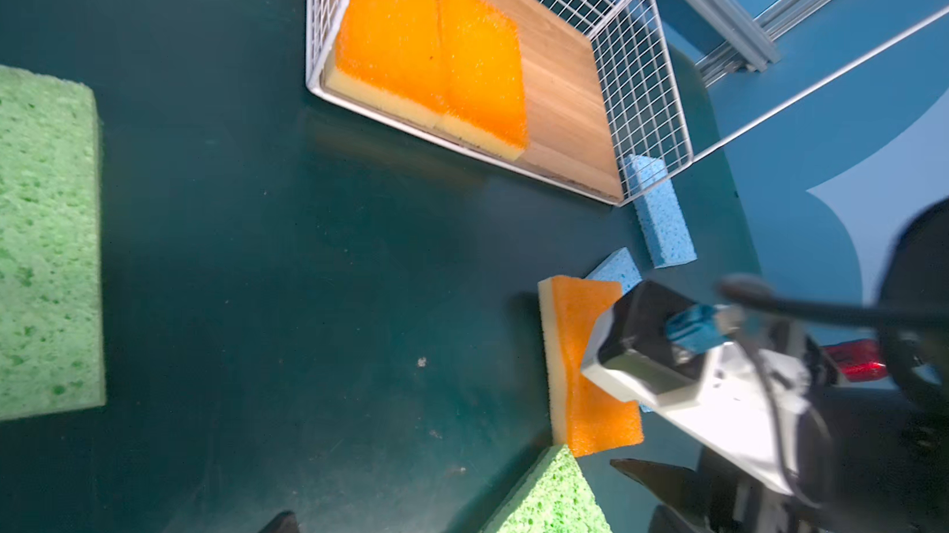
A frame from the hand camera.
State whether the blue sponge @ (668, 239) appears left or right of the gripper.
right
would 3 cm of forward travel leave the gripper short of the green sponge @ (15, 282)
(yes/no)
yes
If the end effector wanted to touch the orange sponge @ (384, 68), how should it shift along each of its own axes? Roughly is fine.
left: 5 cm; up: 10 cm; forward: 19 cm
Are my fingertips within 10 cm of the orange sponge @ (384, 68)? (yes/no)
no
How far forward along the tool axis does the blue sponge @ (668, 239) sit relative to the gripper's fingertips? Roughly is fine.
33 cm
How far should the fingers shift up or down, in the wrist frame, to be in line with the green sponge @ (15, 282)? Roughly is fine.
up: 4 cm
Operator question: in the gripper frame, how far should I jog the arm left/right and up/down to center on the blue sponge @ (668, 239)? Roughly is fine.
right: 21 cm; down: 4 cm
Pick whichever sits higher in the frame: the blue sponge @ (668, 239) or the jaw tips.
the blue sponge @ (668, 239)
